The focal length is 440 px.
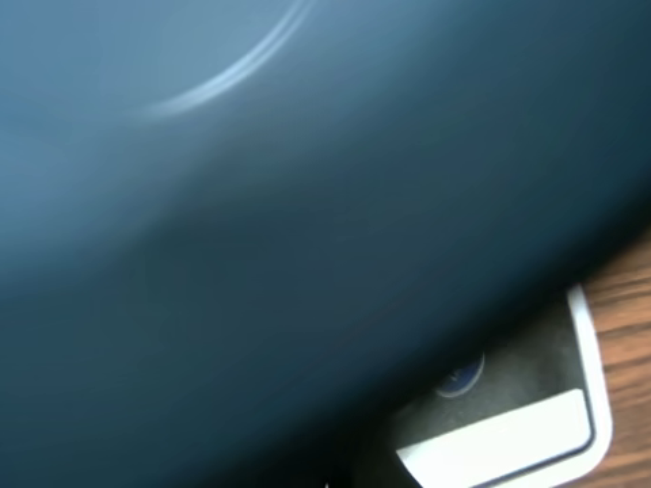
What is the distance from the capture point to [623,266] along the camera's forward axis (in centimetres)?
12.1

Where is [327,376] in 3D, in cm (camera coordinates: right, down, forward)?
(0.1, 3.1, 10.2)

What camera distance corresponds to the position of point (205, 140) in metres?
0.107

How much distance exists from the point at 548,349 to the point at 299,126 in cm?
8.0

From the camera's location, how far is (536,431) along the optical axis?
10.2 centimetres

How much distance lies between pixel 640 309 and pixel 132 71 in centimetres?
15.0

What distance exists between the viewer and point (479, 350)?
10.3cm

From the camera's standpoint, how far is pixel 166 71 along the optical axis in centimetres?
11.0

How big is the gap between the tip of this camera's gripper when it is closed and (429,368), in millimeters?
26

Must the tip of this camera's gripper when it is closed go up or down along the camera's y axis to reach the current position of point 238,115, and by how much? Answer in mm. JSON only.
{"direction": "up", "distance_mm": 65}

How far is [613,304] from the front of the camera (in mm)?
121

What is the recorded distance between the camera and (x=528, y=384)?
10.1cm

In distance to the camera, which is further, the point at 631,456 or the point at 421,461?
the point at 631,456

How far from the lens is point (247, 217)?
0.105 m

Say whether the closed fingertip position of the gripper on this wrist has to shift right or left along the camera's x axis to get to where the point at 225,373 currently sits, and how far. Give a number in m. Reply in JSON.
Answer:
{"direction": "left", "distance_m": 0.024}

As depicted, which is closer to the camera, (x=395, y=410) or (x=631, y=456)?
(x=395, y=410)

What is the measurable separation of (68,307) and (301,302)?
5.3 cm

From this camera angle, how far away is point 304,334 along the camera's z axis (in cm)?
10.3

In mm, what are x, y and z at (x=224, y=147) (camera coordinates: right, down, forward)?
(-24, -23, 107)

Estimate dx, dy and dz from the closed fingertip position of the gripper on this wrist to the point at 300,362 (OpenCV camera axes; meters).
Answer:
(-0.007, -0.006, 0.007)

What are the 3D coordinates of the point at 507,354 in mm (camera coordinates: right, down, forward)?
(42, 26, 101)

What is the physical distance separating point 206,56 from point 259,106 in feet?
0.063
